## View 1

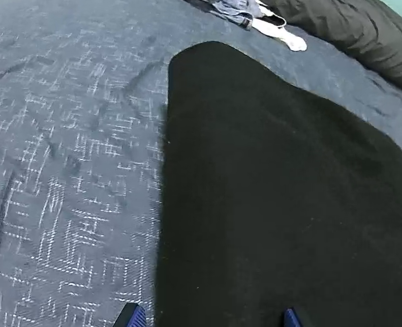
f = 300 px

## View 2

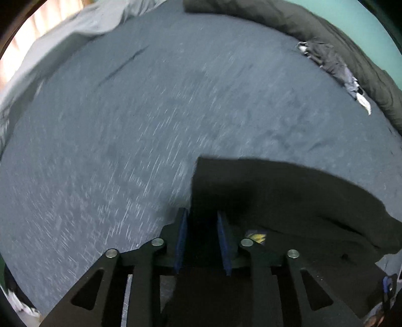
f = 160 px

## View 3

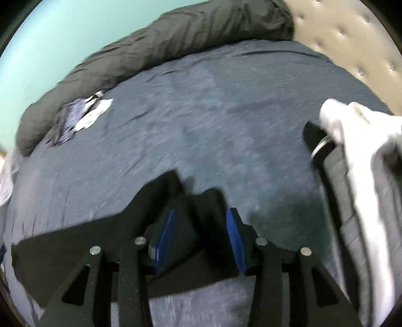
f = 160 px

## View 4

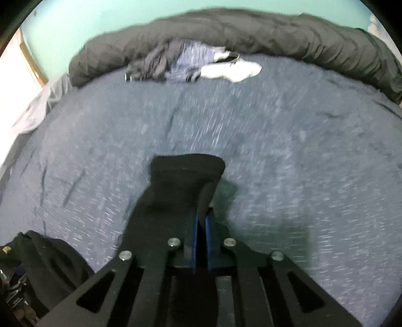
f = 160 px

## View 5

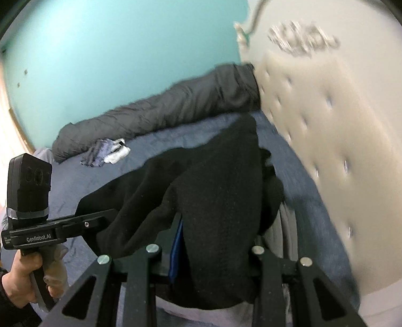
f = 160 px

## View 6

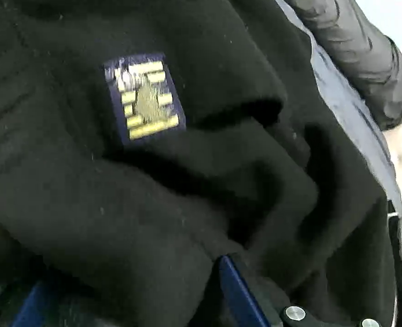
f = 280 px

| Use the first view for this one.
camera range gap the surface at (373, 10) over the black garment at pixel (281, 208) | 65.9 cm. |
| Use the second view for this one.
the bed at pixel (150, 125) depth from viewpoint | 20.0 cm. |
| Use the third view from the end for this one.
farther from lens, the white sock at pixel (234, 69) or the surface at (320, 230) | The white sock at pixel (234, 69). |
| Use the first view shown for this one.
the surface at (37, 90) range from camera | 22.7 cm. |
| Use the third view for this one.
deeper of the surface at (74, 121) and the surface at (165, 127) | The surface at (74, 121). |
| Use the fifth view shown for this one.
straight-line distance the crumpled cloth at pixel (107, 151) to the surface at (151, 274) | 102.7 cm. |
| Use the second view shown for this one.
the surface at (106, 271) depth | 5.2 cm. |
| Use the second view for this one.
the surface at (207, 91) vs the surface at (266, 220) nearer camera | The surface at (266, 220). |
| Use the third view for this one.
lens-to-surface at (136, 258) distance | 6.2 cm. |
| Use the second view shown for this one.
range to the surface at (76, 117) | 19.5 cm. |
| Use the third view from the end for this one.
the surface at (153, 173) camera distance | 16.0 cm. |
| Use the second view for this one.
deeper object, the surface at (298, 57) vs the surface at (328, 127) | The surface at (298, 57). |
